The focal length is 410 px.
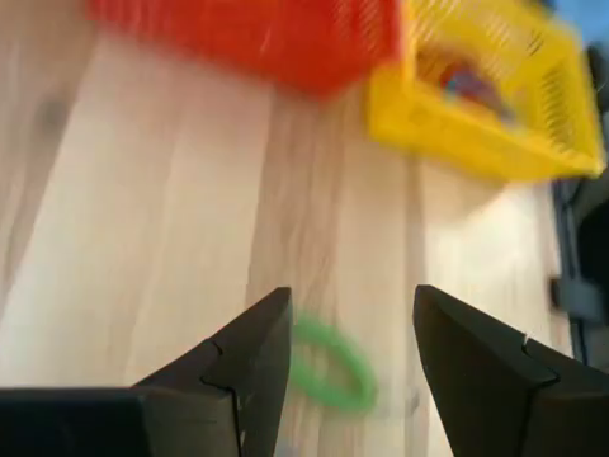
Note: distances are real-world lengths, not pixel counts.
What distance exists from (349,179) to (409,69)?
66mm

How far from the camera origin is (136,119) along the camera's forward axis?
0.191 metres

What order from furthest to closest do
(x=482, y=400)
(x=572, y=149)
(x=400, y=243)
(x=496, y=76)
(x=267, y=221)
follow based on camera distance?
(x=496, y=76) > (x=572, y=149) > (x=400, y=243) > (x=267, y=221) > (x=482, y=400)

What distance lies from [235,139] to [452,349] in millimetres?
159

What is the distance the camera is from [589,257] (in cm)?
31.4

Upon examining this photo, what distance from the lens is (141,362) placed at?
0.162m

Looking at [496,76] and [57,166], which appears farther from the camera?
[496,76]

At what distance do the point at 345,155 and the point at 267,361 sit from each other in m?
0.178

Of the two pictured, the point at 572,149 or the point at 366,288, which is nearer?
the point at 366,288

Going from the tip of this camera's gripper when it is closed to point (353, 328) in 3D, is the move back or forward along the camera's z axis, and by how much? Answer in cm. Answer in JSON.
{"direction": "forward", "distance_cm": 9.6}

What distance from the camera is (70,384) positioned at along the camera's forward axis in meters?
0.151

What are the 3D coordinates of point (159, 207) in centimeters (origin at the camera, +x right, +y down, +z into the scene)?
(-6.4, -0.9, 18.3)

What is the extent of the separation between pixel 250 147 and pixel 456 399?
16.2 cm

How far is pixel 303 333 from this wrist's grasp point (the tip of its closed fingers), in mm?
89

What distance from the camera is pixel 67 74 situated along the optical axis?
18.4 cm

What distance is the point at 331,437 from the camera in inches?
7.22

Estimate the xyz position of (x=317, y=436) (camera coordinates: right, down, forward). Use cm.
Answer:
(0.6, 9.2, 18.1)

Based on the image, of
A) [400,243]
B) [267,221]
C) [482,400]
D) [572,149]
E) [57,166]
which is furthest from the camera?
[572,149]

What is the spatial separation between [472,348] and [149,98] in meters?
0.181

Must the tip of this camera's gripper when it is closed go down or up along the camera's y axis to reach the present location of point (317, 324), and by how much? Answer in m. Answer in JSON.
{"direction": "down", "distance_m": 0.026}

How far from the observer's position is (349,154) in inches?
9.35

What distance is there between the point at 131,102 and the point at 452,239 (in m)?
0.194

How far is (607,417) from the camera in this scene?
0.044 metres

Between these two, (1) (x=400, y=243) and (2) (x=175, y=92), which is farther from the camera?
(1) (x=400, y=243)

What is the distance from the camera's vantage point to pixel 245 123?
214mm

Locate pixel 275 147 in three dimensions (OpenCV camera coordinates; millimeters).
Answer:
(-15, -42, 218)

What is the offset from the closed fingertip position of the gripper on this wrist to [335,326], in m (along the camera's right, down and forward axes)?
(0.001, 0.028, 0.092)
